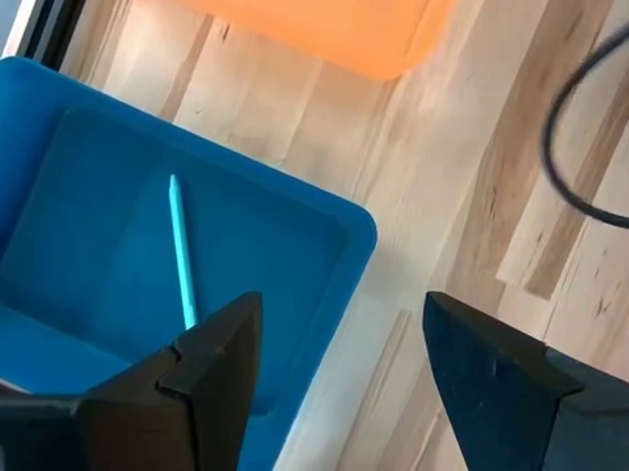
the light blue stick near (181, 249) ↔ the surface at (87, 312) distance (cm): 9
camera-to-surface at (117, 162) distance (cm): 32
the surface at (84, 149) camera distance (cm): 32
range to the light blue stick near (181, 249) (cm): 31
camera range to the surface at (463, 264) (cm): 32
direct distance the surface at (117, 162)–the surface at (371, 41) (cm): 21
